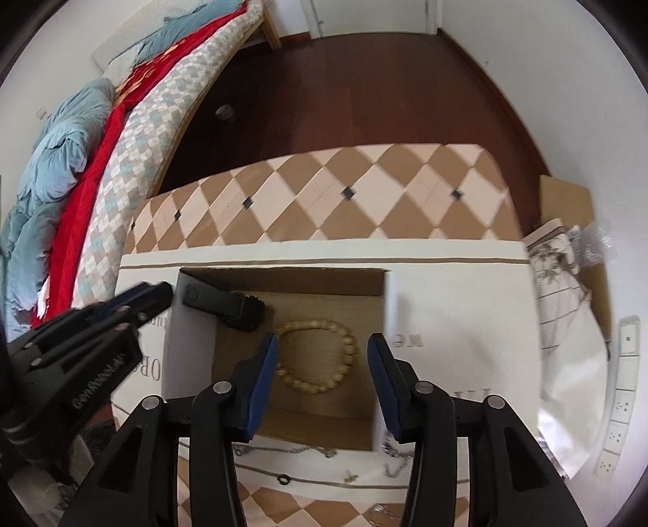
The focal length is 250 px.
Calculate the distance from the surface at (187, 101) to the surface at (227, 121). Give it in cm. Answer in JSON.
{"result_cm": 61.6}
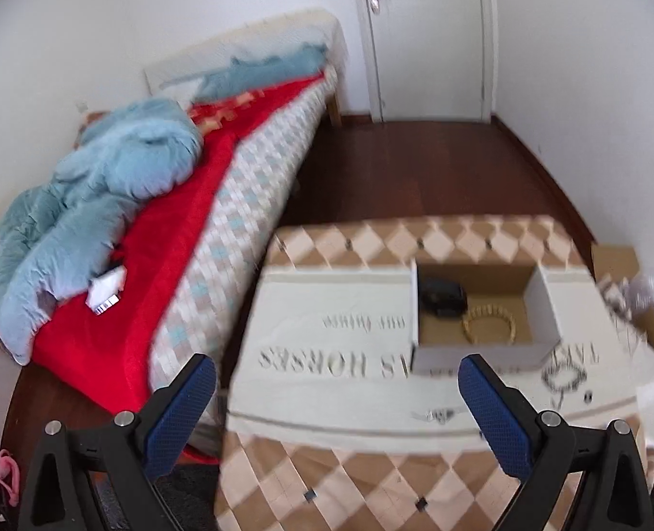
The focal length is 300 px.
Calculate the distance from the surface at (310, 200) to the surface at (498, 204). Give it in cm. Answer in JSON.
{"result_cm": 89.8}
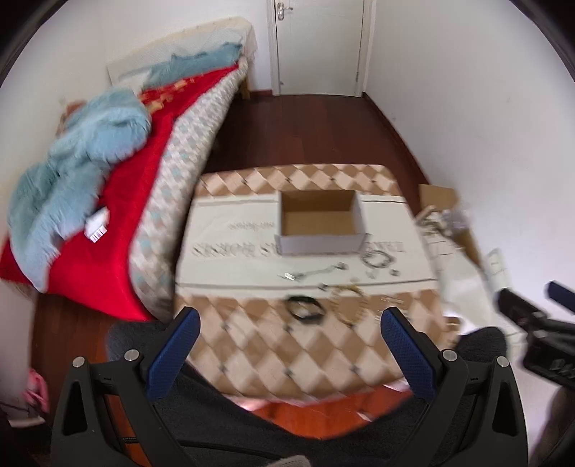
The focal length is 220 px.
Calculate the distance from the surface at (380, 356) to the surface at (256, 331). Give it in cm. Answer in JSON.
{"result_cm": 23.6}
